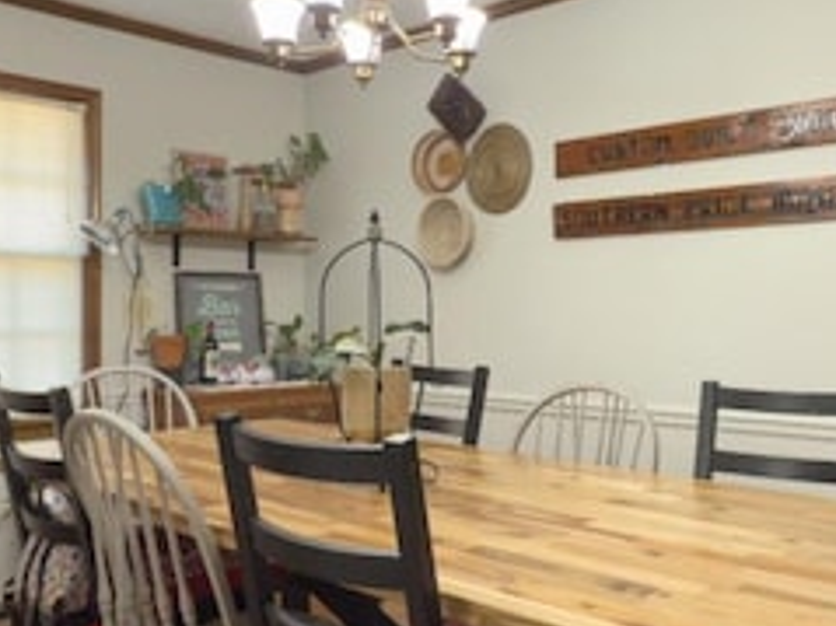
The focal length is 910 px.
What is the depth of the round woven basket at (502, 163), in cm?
386.3
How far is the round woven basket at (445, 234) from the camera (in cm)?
408.2
